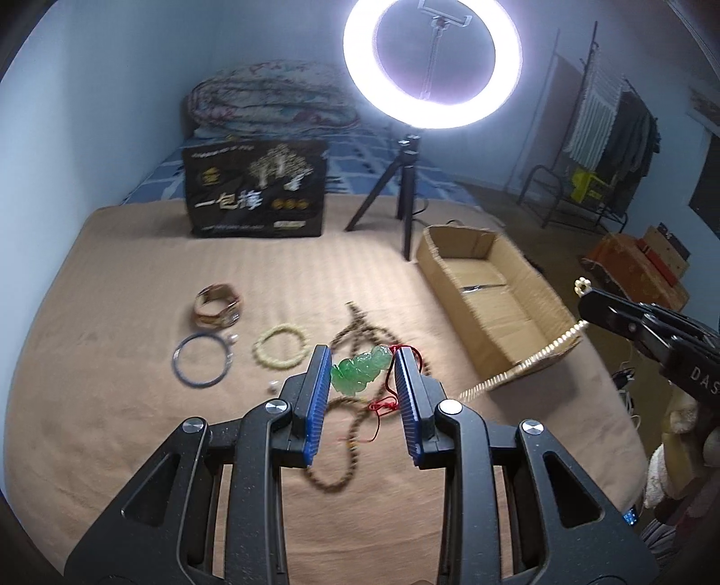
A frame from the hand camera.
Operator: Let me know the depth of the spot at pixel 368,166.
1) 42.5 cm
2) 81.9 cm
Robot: 2
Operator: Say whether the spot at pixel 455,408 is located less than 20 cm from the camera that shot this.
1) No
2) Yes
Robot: 2
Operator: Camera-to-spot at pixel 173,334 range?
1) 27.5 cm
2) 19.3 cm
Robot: 1
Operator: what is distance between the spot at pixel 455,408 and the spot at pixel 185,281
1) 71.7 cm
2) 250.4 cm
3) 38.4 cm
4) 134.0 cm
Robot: 3
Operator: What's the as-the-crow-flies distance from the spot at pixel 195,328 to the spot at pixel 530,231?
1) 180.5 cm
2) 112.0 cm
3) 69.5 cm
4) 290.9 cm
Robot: 1
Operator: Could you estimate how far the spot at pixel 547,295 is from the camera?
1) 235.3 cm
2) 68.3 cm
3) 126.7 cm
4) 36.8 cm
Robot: 4
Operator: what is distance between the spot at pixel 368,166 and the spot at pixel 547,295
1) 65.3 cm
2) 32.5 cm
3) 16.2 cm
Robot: 1
